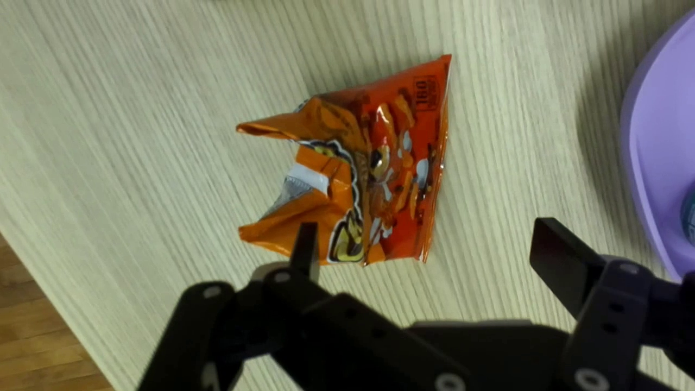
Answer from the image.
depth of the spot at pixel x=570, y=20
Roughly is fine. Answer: 8 in
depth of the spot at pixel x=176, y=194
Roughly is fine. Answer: 10 in
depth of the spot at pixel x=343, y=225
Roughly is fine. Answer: 7 in
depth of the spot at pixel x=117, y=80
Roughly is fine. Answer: 9 in
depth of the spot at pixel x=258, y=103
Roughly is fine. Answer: 9 in
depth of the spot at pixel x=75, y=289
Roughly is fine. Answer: 11 in
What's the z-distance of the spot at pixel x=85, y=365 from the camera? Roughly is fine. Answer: 48 in
